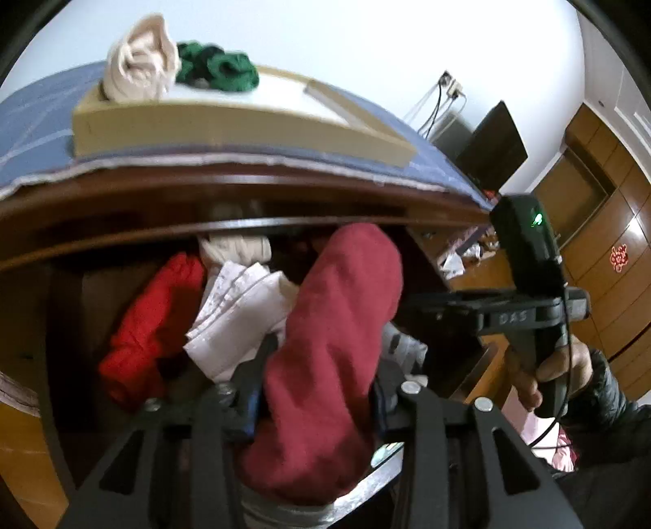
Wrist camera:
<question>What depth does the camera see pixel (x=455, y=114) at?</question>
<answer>Approximately 87 centimeters.</answer>
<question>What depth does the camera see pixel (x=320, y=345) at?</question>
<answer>Approximately 8 centimeters.</answer>
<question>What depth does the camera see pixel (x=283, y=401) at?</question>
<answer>Approximately 8 centimeters.</answer>
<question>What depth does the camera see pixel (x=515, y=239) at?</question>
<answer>Approximately 15 centimeters.</answer>
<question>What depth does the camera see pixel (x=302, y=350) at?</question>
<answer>Approximately 8 centimeters.</answer>
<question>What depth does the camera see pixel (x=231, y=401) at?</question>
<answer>Approximately 7 centimeters.</answer>
